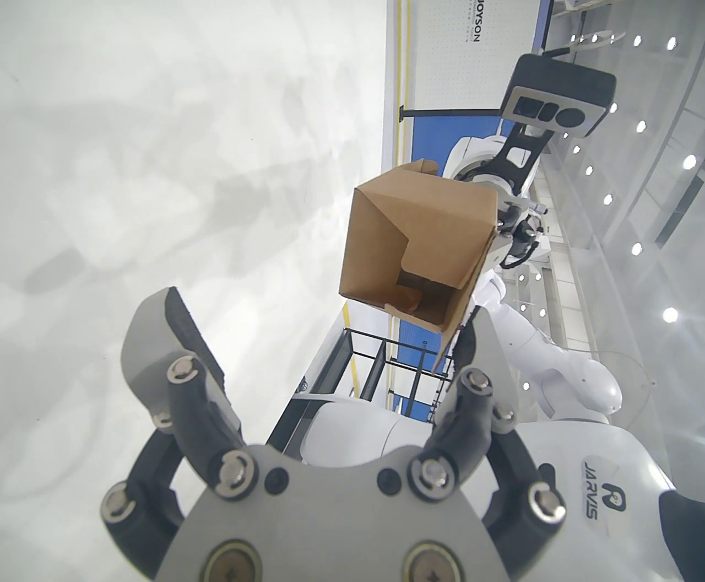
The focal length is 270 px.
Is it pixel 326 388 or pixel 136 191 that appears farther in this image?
pixel 326 388

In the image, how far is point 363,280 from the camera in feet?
0.624

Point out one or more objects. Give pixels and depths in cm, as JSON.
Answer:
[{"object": "carton", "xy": [419, 238], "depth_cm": 15.0}]

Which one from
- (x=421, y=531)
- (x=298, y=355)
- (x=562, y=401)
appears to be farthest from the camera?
(x=562, y=401)

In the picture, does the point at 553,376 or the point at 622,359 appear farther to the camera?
the point at 622,359

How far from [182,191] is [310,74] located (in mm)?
221

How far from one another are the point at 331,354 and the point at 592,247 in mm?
5391

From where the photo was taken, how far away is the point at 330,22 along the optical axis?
296 millimetres

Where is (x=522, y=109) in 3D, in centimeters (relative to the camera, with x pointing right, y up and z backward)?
(13.5, 13.5, -18.1)

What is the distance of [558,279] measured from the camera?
4.901 metres

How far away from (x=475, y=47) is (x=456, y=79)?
10.20 inches

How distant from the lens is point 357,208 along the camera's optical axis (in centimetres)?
16.3

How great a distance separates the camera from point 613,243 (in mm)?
4151

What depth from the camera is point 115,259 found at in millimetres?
157

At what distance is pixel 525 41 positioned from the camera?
6.206ft

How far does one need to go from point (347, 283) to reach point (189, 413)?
145 millimetres

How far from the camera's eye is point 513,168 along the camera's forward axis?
25.1 centimetres

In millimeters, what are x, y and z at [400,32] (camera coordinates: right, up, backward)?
(549, 2283, -2152)
